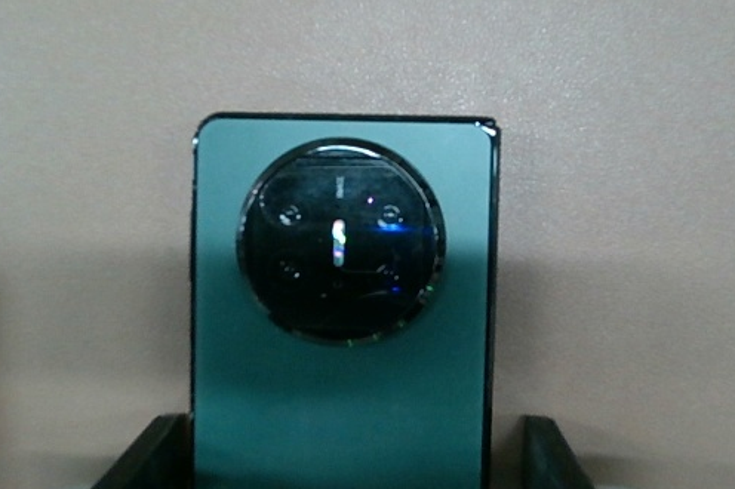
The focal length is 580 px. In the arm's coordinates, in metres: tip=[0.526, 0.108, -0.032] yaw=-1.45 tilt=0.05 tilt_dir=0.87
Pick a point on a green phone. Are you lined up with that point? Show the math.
Green phone: pixel (343, 445)
Going straight down, the gripper lands at: (355, 431)
Offset right in the picture: about 0.001 m
Offset up in the picture: about 0.012 m (as if seen from straight overhead; perspective puts the point's pixel below the landing spot)
Picture right, in the arm's axes = (cos(yaw), sin(yaw)) = (cos(-1.45), sin(-1.45)) = (0.121, -0.993)
Picture up, in the arm's axes = (-sin(yaw), cos(yaw)) = (0.993, 0.121)
Move = offset right * picture right + offset up * picture up = 0.001 * (0.121, -0.993) + 0.012 * (0.993, 0.121) = (0.012, 0.000) m
New position = tip + move = (0.526, 0.108) + (0.012, 0.000) = (0.538, 0.108) m
Distance to move = sqrt(0.012^2 + 0.000^2) = 0.012 m
Lined up (within 0.02 m)? 0.012 < 0.02, so yes
